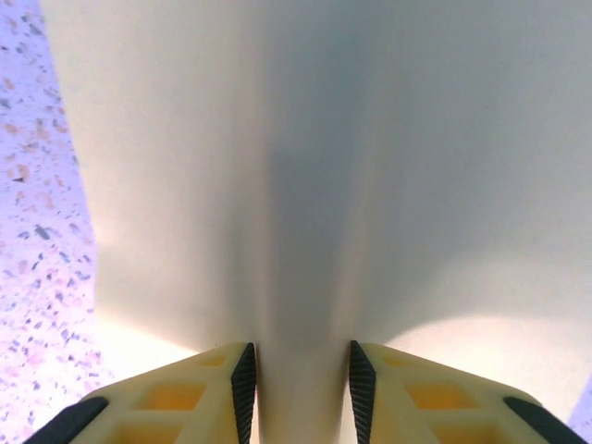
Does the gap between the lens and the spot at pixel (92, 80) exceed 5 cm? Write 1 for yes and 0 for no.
1
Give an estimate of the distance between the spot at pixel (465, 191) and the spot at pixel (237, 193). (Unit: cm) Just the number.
6.2
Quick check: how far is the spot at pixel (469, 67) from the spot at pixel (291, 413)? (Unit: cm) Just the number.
11.3
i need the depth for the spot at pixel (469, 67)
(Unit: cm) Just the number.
8.7
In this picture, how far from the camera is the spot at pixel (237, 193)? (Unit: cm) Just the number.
10.0
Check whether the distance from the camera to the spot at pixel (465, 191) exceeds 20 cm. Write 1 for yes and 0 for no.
0
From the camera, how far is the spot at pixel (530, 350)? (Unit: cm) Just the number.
11.0
